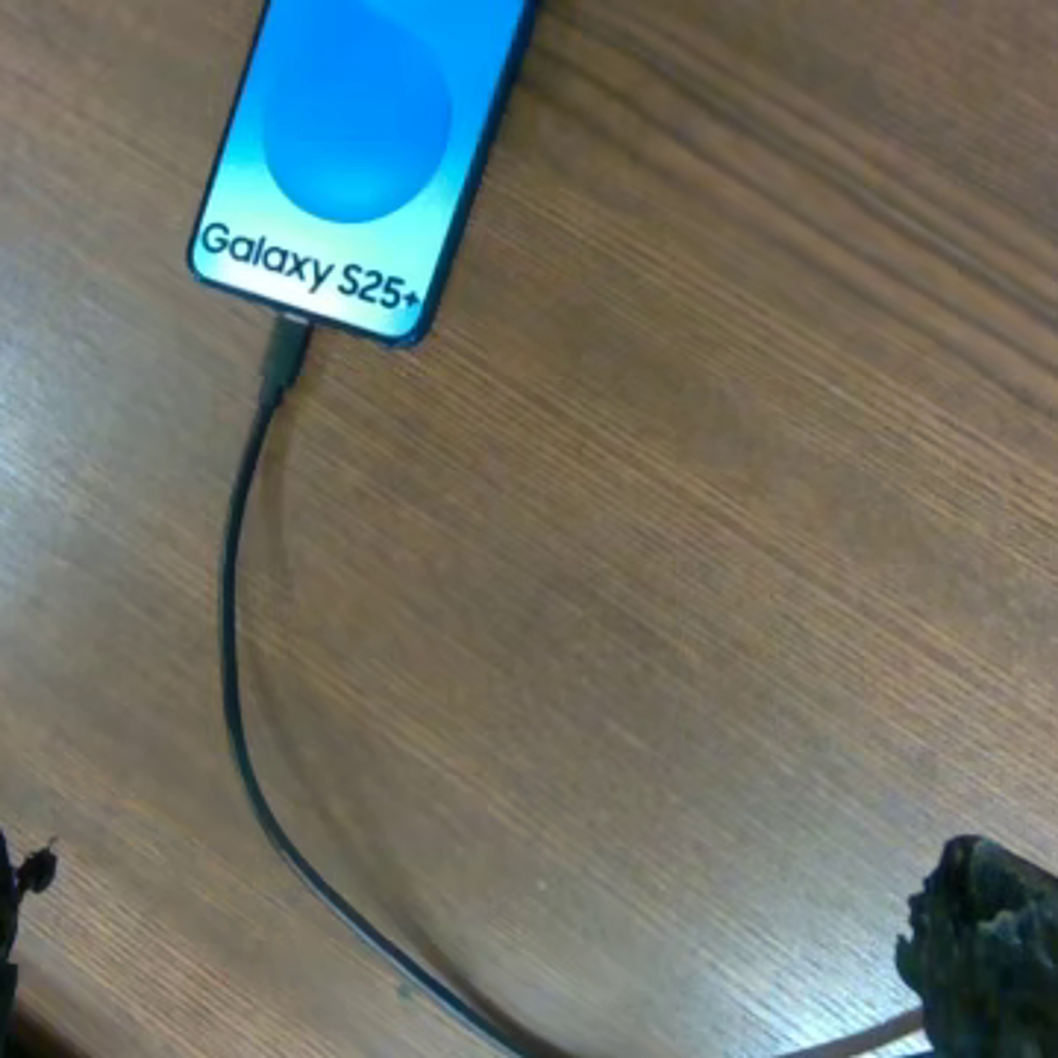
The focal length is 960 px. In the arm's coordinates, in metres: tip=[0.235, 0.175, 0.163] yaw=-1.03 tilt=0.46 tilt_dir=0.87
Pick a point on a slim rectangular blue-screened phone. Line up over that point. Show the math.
Slim rectangular blue-screened phone: pixel (380, 74)
Going straight down, the gripper lands at: (582, 654)
Gap right in the image ≈ -0.055 m
Gap up in the image ≈ 0.160 m
Image right, in the arm's axes = (cos(yaw), sin(yaw)) = (cos(-1.03), sin(-1.03)) = (0.515, -0.857)
Image up, in the arm's axes = (-sin(yaw), cos(yaw)) = (0.857, 0.515)
Move = gap right × image right + gap up × image up = -0.055 × (0.515, -0.857) + 0.160 × (0.857, 0.515) = (0.109, 0.130) m
New position = tip + move = (0.235, 0.175) + (0.109, 0.130) = (0.344, 0.305) m
Distance to move = √(0.109² + 0.130²) = 0.170 m
Lined up already (within 0.02 m)? 0.170 ≥ 0.02, so no
